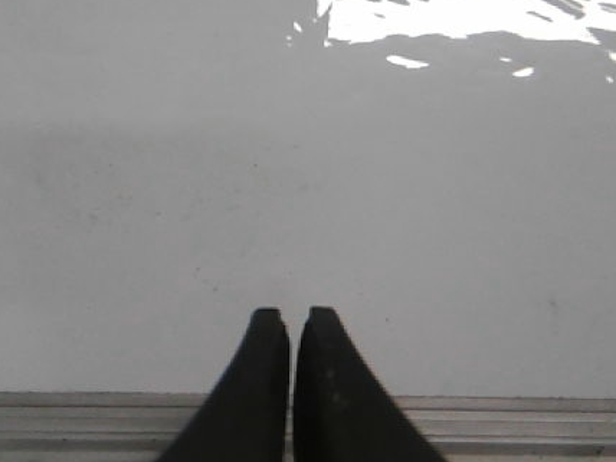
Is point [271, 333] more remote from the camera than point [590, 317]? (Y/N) N
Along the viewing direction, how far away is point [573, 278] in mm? 169 millimetres
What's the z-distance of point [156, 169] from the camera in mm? 163 millimetres
